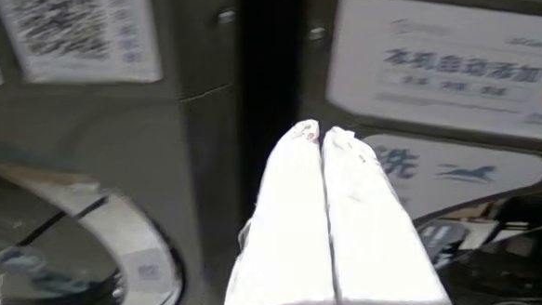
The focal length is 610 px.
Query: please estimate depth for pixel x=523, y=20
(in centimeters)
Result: 36.5 cm
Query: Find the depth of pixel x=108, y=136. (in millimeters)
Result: 507 mm
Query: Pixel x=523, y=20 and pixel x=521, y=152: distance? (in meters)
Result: 0.126 m
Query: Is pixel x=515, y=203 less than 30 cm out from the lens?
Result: no
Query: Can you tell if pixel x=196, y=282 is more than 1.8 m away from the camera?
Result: no
